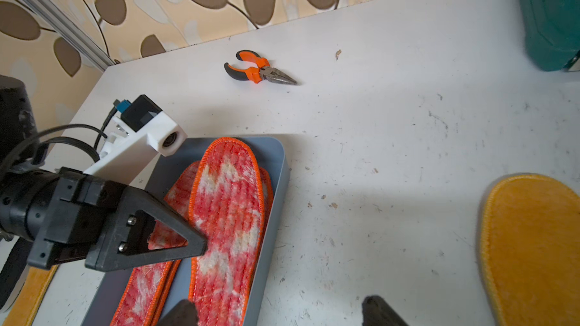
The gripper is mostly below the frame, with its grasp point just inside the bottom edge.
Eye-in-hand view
Figure out the distance from the fingertips to the red-speckled insole at pixel (x=226, y=204). Measure in centimeters. Around 14.3 cm
Depth reading at the yellow insole at pixel (x=531, y=211)? Measure in centimeters. Around 17.0 cm
Which way to the yellow insole at pixel (x=531, y=211) from the tool tip, left or right? Right
